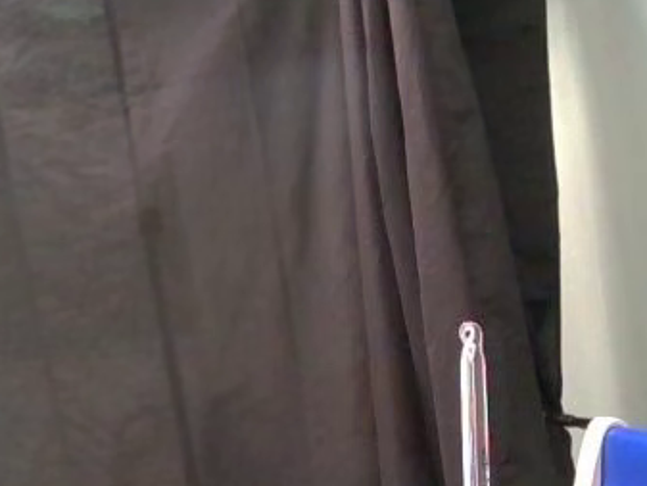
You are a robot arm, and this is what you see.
Which one is less deep in the scene, the point at (473, 287) or the point at (56, 465)? Reply in plain English.
Answer:
The point at (473, 287), it seems.
How far is it from the point at (333, 479) over to the point at (262, 289)? Reply in plain English.
Answer:
Close to 30.6 cm.
How much is the distance from the point at (56, 465) to the point at (279, 150)? Reply in plain English.
Answer:
roughly 58.0 cm
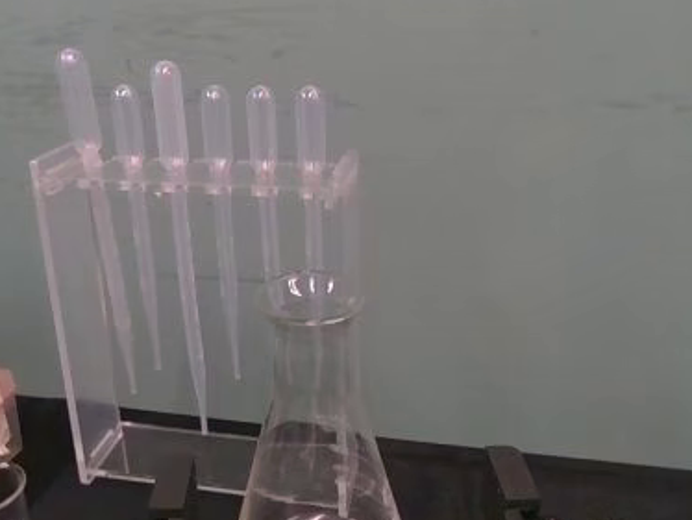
Which one is less deep in the scene, the point at (137, 478) or the point at (293, 396)? Reply in plain English.
Answer:
The point at (293, 396), it seems.
How far is it from the point at (665, 358) over to the point at (628, 391)? Reply in plain English.
Answer:
Close to 4.7 cm.
How much is the distance from the point at (631, 117) to the point at (69, 389)? Reply in plain English.
Answer:
roughly 47.9 cm
